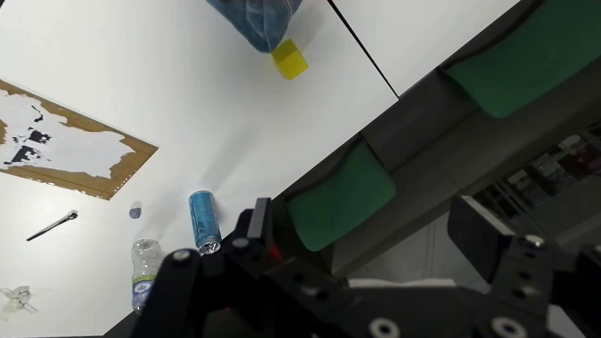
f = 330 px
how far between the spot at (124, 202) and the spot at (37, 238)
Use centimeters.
Close to 23.7 centimeters.
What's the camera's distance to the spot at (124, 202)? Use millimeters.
Approximately 828 millimeters.
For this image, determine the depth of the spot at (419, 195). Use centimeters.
Somewhere near 176.8 centimeters.
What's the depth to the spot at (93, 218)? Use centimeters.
Estimated at 83.4 centimeters.
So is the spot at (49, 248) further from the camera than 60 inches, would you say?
nope
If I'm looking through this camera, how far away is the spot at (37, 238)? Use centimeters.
Approximately 81.8 centimeters.
